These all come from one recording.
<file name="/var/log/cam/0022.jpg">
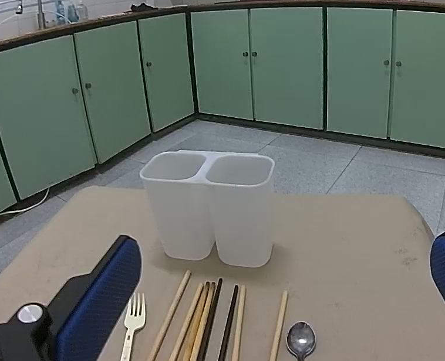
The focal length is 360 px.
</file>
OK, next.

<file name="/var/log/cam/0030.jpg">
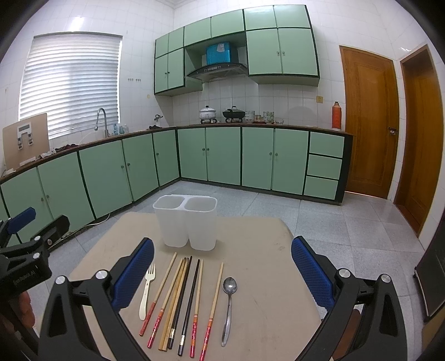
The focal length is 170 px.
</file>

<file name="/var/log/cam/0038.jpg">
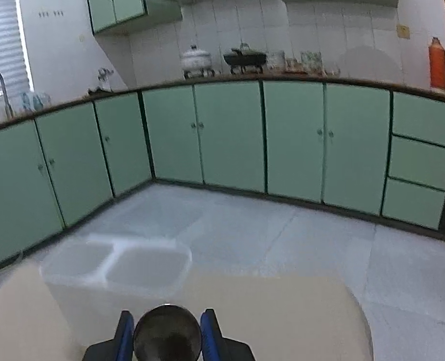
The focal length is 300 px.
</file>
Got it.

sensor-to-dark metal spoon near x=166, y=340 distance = 0.100 m.
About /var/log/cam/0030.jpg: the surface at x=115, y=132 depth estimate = 1.825 m.
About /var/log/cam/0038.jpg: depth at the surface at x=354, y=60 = 1.814 m.
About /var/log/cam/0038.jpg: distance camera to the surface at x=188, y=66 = 2.059 m.
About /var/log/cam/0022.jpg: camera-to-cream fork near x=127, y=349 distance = 0.336 m.
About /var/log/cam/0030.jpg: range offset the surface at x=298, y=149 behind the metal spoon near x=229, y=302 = 1.322 m.
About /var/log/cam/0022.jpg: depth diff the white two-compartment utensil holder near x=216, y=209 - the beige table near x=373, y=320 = 0.072 m.
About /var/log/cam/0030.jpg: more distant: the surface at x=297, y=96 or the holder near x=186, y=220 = The surface at x=297, y=96.
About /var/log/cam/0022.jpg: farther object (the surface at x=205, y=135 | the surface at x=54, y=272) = The surface at x=205, y=135.
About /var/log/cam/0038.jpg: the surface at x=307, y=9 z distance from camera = 1.836 m.
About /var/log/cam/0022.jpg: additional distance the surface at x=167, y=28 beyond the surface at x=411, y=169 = 0.496 m.
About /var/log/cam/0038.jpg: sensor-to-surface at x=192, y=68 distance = 2.062 m.
